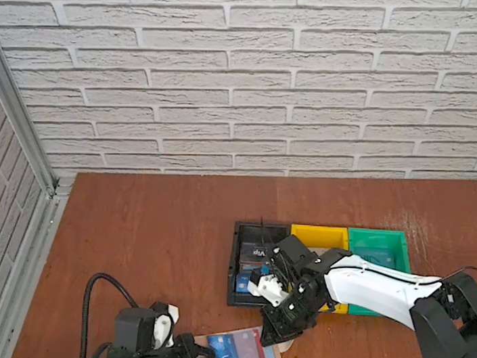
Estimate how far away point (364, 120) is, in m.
1.16
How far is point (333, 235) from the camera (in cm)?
105.0
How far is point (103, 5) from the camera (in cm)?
93.4
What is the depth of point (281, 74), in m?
1.06
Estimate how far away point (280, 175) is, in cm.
126.4
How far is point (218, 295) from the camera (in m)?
1.03
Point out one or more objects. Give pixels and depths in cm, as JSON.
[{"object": "green storage bin", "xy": [385, 246], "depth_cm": 118.6}, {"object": "black storage bin", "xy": [251, 242], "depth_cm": 109.6}]
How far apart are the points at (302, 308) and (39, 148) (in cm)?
77.1
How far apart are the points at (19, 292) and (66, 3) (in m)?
0.60
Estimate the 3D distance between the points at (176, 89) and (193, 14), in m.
0.18
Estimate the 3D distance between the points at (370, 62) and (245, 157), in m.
0.37
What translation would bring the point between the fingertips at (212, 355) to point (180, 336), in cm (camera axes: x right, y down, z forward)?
-4.5, -5.4, -8.9
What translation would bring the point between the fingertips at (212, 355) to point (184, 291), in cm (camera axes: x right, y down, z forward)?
-7.1, -10.7, 11.8
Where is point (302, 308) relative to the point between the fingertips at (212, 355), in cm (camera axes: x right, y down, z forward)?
16.4, -10.0, -7.9
